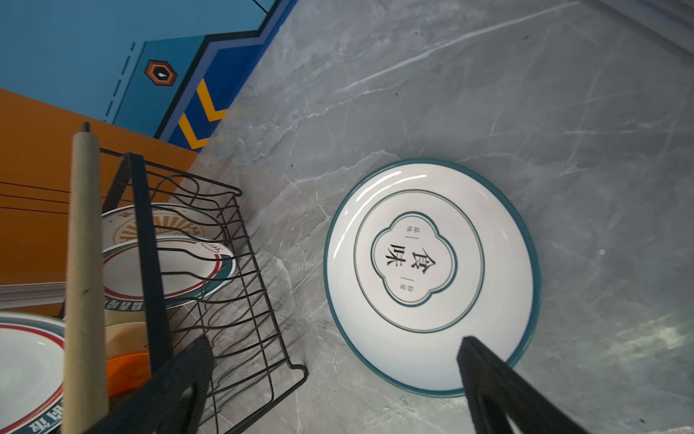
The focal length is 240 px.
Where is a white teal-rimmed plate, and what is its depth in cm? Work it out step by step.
Position in the image: (432, 268)
Endpoints: (339, 329), (522, 222)
Apparent size = sqrt((522 - 339)^2 + (329 - 222)^2) = 212 px
Real size: about 18.0 cm
Depth = focal length * real size / apparent size = 240 * 18.0 / 212 = 20.4 cm
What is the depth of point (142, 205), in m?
0.253
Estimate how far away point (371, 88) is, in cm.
28.6
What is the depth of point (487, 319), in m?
0.182
